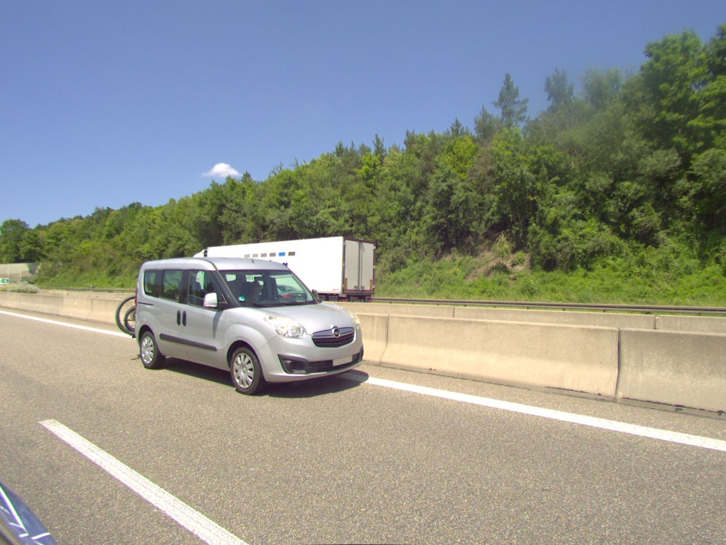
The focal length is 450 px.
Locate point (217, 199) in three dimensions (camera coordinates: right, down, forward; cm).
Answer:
(-2088, -1018, 6493)

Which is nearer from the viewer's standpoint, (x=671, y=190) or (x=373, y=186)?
(x=671, y=190)

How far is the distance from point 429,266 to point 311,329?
34.0m

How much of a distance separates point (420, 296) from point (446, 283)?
8.72 feet

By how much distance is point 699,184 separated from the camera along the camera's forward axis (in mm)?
27623

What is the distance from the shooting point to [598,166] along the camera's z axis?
33252 mm

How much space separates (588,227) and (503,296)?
25.5ft

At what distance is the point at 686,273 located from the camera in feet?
89.4

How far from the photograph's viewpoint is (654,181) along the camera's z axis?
30.0 m

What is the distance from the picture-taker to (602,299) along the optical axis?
26.4 metres

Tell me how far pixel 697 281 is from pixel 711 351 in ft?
85.4

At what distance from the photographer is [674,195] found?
2978 centimetres

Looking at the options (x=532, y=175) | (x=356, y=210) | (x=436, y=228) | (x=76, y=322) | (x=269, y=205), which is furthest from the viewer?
(x=269, y=205)

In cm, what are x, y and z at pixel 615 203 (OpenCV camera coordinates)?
(1745, -462, 3119)

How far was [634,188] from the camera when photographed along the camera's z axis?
30.0m

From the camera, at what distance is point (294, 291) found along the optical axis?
7.56m

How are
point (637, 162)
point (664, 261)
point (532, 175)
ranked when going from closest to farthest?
point (664, 261) → point (637, 162) → point (532, 175)

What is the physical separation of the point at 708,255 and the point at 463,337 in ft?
92.9

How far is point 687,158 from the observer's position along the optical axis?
3071cm

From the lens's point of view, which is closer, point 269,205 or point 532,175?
point 532,175

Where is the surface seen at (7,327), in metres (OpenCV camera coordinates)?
(-11.94, 1.79, 15.22)

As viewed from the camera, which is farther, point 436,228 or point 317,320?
point 436,228

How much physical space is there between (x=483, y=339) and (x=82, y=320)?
1608 centimetres
